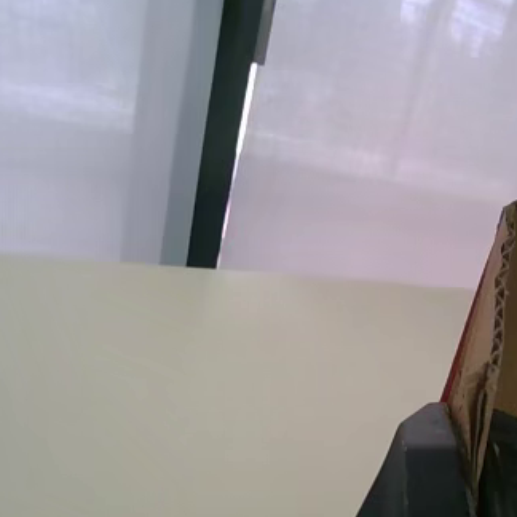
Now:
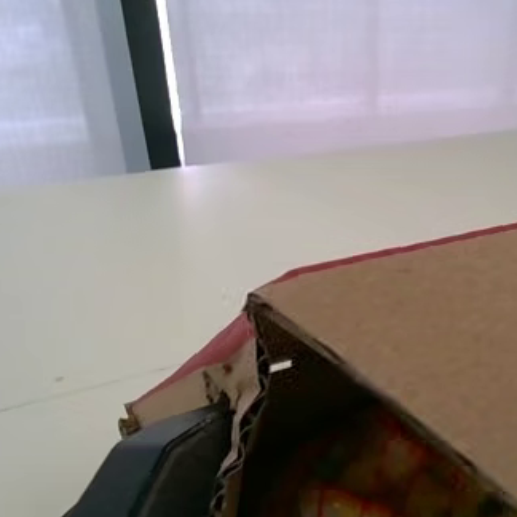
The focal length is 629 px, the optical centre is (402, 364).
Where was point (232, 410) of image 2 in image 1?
on the gripper
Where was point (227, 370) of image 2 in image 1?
on the gripper
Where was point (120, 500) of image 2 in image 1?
on the gripper
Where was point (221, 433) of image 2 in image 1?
on the gripper
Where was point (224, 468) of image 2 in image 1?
on the gripper
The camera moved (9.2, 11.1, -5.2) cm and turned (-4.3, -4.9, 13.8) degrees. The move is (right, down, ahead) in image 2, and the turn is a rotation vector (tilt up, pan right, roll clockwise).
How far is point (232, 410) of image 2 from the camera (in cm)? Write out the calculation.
Match in image 1: it moves with the camera, so can't triangulate
Depth: about 8.9 cm
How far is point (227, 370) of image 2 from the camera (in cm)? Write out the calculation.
Match in image 1: it moves with the camera, so can't triangulate
Depth: about 9.4 cm
